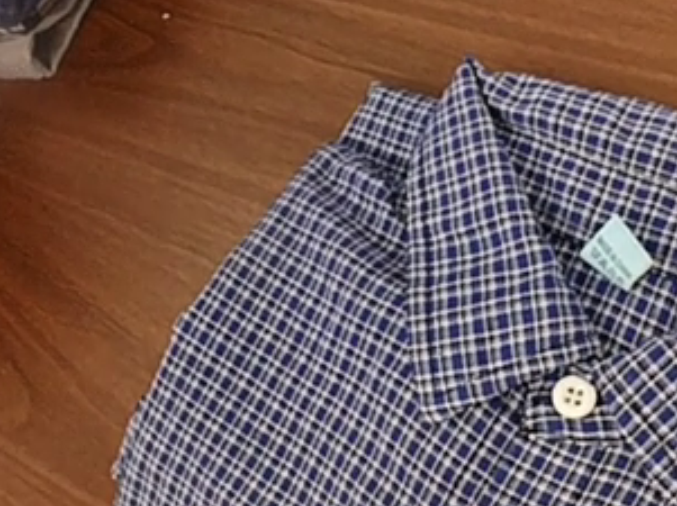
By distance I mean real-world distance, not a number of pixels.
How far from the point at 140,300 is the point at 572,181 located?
0.203m

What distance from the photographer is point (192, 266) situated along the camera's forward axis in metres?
0.334

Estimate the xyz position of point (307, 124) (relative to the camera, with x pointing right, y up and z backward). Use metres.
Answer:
(-0.014, 0.055, -0.330)

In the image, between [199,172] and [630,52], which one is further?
[199,172]

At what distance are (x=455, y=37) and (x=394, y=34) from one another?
30 millimetres

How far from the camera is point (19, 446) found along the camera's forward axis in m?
0.351

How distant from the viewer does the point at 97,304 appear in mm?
354

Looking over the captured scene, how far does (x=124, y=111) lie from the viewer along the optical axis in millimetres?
392

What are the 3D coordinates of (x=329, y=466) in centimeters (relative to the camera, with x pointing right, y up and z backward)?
(-0.4, -6.7, -23.6)

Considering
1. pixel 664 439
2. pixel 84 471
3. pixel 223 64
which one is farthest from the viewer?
pixel 223 64

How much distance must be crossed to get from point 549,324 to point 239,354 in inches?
4.18

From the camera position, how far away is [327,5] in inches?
13.79

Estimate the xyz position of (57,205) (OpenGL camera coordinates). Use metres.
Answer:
(-0.152, 0.023, -0.393)

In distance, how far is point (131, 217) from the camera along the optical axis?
1.189ft

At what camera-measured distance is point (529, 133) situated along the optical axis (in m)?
0.247

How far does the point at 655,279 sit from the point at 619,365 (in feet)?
0.099

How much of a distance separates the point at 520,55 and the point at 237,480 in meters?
0.193

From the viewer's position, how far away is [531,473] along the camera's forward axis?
0.674 ft

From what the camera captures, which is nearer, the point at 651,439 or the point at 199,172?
the point at 651,439

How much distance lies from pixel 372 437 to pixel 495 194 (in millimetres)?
85

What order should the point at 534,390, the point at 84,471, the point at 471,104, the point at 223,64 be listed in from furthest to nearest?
the point at 223,64, the point at 84,471, the point at 471,104, the point at 534,390

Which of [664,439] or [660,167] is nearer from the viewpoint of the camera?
[664,439]

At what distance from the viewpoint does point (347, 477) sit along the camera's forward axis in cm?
23.0
